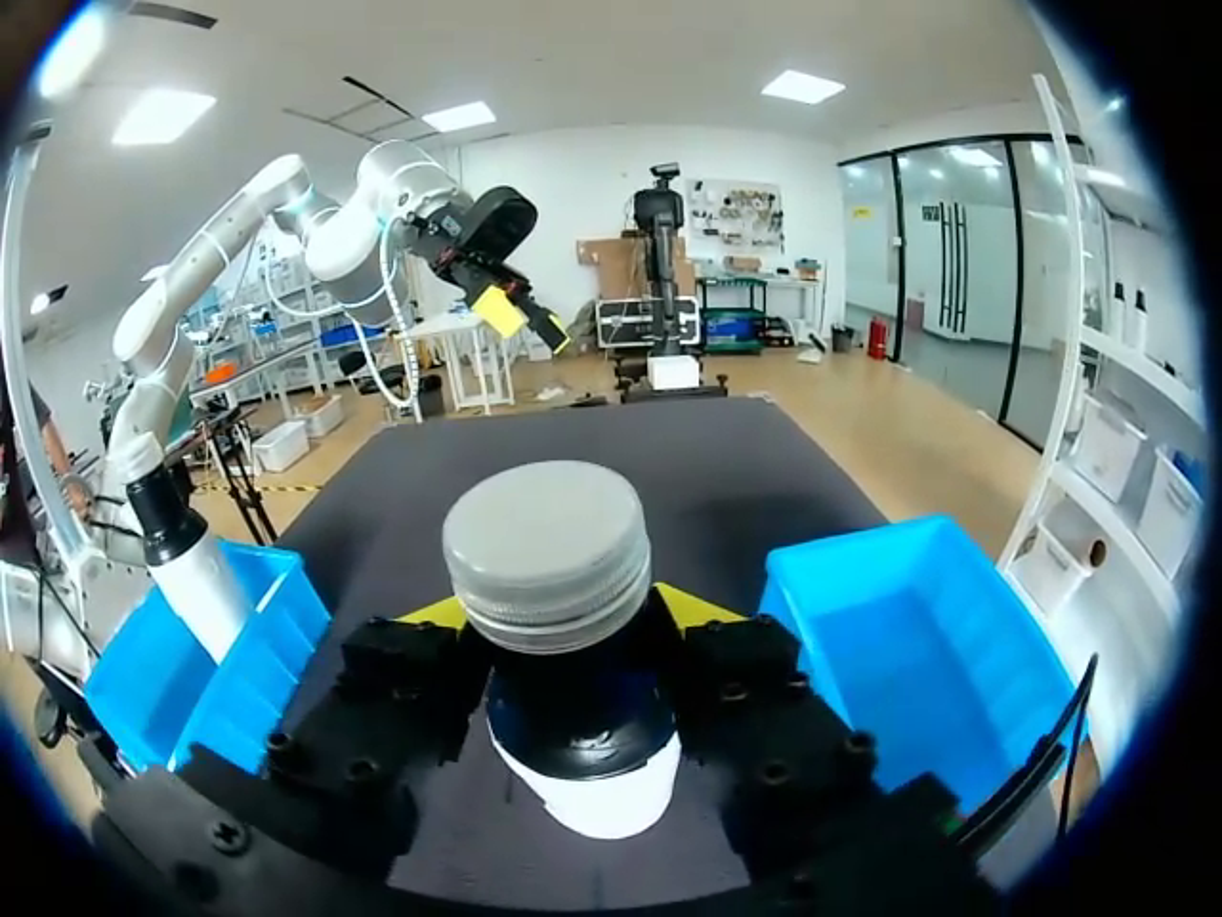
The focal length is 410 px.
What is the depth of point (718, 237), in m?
3.795
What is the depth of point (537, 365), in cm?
379.0
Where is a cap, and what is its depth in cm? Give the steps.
Location: (545, 543)
Opposite edges: (450, 578), (645, 539)
Apparent size = √((645 − 450)² + (578 − 539)²) = 199 px
Actual size ≈ 4.3 cm
Distance = focal length × actual size / apparent size = 410 × 4.3 / 199 = 8.9 cm
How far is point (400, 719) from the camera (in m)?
0.061
